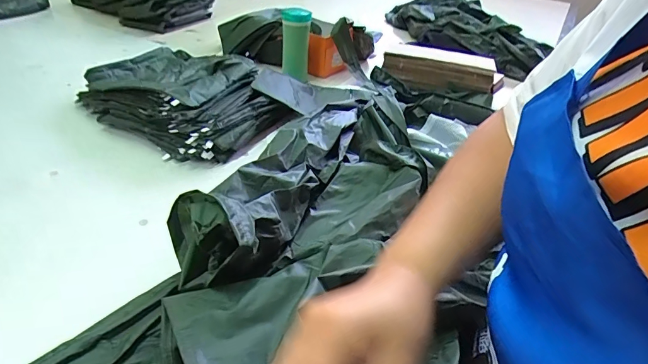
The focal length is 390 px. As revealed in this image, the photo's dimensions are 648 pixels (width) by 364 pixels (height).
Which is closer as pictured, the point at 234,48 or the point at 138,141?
the point at 138,141

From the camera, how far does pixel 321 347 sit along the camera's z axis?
0.208 metres

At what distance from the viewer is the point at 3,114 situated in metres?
0.808

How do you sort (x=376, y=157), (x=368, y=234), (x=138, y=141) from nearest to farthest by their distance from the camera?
(x=368, y=234)
(x=376, y=157)
(x=138, y=141)

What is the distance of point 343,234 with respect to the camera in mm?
508

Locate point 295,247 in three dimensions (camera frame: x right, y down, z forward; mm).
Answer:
(-37, 86, 519)

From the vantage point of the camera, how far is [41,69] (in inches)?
38.21

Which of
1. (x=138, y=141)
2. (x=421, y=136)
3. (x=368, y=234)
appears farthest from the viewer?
(x=421, y=136)

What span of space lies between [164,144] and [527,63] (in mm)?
1245

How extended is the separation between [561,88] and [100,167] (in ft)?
2.323

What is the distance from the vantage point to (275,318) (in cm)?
41.5

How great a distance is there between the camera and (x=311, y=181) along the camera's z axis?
57.9cm

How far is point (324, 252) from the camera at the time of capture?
47.3cm

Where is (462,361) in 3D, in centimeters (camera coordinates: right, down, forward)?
(13.4, 17.3, 38.1)

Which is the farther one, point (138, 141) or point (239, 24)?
point (239, 24)

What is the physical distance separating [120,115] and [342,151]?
0.452 meters

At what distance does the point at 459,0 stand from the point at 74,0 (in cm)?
157.7

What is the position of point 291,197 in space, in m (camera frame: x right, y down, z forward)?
(-0.045, 0.021, 0.544)

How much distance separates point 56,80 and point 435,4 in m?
1.532

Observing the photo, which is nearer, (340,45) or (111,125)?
(111,125)

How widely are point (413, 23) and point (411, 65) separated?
29.11 inches

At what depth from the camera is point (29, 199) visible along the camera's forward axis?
2.085 ft

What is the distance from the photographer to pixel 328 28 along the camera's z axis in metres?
1.482
